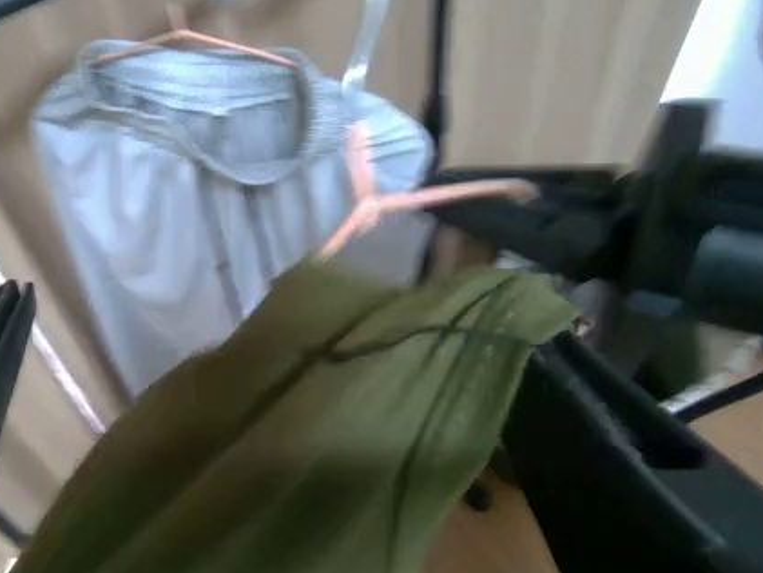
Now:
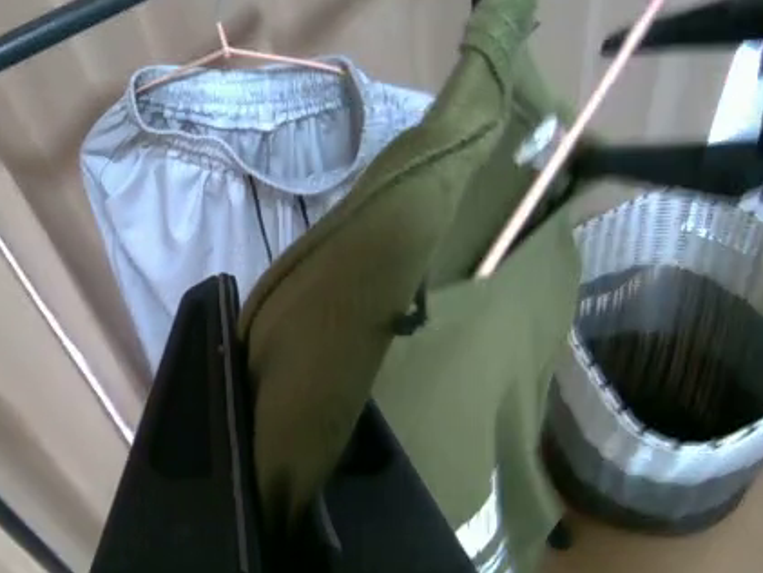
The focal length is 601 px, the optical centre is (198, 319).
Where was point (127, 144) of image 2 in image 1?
[80, 115]
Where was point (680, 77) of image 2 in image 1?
[632, 67]
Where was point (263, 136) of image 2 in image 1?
[216, 120]
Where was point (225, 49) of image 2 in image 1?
[178, 32]
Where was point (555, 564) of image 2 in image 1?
[471, 524]
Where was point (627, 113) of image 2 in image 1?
[580, 100]
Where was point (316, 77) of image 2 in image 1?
[269, 67]
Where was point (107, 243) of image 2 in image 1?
[61, 211]
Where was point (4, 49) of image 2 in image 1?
out of view
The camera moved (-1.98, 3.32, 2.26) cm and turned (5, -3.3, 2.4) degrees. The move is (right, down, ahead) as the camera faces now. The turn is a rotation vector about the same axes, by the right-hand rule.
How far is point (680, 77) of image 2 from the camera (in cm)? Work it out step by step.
Same point in image 1: (632, 67)
Lens distortion: small
Corrected for the turn = (632, 67) rotated by (-5, 3.3, -2.4) degrees = (661, 99)
Shift in y = 99 − 77 = 22 px
Pixels from centre = 99 − 319 = -220 px
Depth = (focal length × move down − pixels from centre × move ahead) ÷ shift = (601 × 3.32 − (-220) × 2.26) ÷ 22 = (1995.32 − (-497.2)) ÷ 22 = 2492.52 ÷ 22 = 113.3 cm
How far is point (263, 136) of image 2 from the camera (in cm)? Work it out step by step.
Same point in image 1: (216, 120)
Lens distortion: small
Corrected for the turn = (216, 120) rotated by (-5, 3.3, -2.4) degrees = (243, 175)
Shift in y = 175 − 136 = 39 px
Pixels from centre = 175 − 319 = -144 px
Depth = (focal length × move down − pixels from centre × move ahead) ÷ shift = (601 × 3.32 − (-144) × 2.26) ÷ 39 = (1995.32 − (-325.44)) ÷ 39 = 2320.76 ÷ 39 = 59.5 cm
